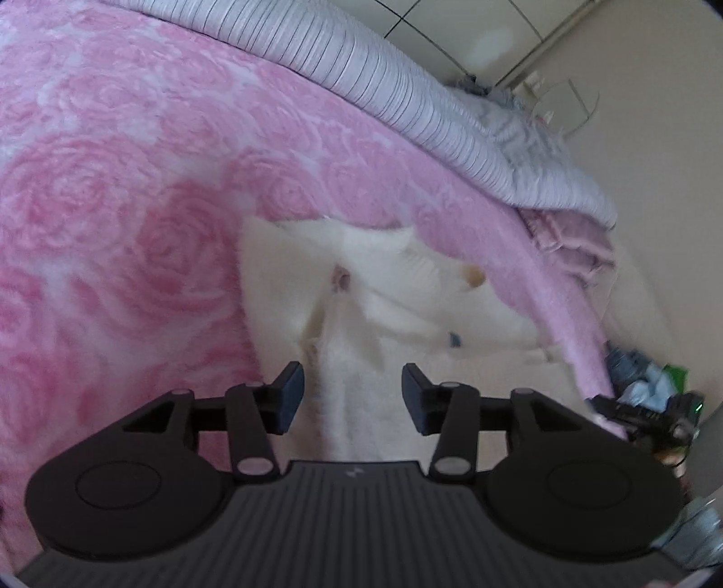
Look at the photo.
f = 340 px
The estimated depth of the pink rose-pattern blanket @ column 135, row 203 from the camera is 18.5 centimetres.
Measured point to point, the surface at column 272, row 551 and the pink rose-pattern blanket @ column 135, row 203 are 22.1 centimetres apart.
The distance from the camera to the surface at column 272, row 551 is 4.0 centimetres.
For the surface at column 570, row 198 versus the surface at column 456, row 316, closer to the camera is the surface at column 456, row 316.
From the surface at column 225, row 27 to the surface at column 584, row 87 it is 198.6 centimetres.
